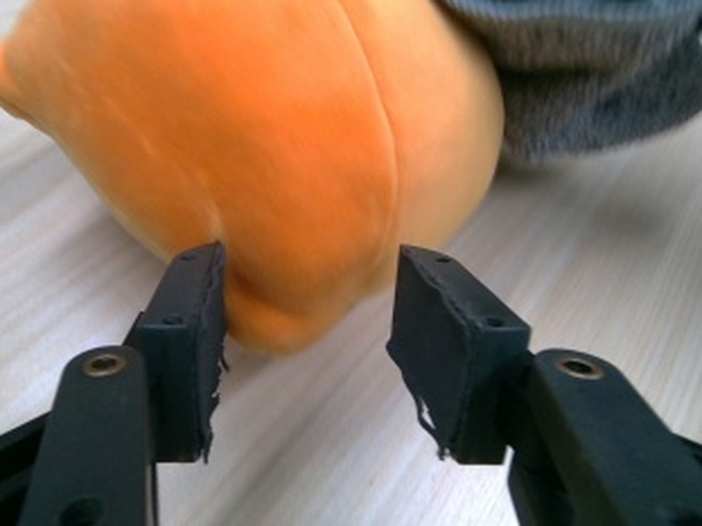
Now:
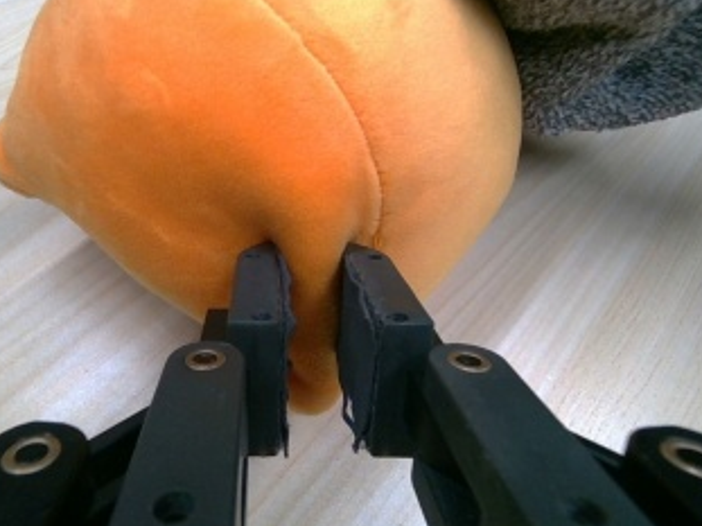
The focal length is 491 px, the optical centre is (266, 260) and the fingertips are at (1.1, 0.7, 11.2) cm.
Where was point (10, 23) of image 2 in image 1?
out of view
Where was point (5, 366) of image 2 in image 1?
out of view
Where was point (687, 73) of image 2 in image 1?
[651, 109]
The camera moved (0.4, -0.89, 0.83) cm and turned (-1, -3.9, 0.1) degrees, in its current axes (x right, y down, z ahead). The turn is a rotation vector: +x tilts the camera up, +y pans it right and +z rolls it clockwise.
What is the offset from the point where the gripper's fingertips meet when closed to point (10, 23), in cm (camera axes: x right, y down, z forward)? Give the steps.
In image 1: out of view, so can't triangulate
Depth ≈ 23.5 cm
Right of the camera ≈ -12.4 cm
Down from the camera ≈ -11.5 cm
From the fingertips = (right, down, depth) - fingertips = (-12.4, -11.5, 23.5) - (1.1, 0.7, 11.2) = (-13.5, -12.2, 12.3) cm
If I closed now, would that point be between the fingertips? no
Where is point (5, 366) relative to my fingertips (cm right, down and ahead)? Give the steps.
In image 1: out of view, so can't triangulate
Depth ≈ 13.9 cm
Right of the camera = (x - centre x) * depth / focal length = (5 - 266) * 13.9 / 491 = -7.4 cm
Down from the camera = (y - centre y) * depth / focal length = (366 - 260) * 13.9 / 491 = 3.0 cm
From the fingertips = (right, down, depth) - fingertips = (-7.4, 3.0, 13.9) - (1.1, 0.7, 11.2) = (-8.5, 2.3, 2.7) cm
If I closed now, would that point be between the fingertips? no
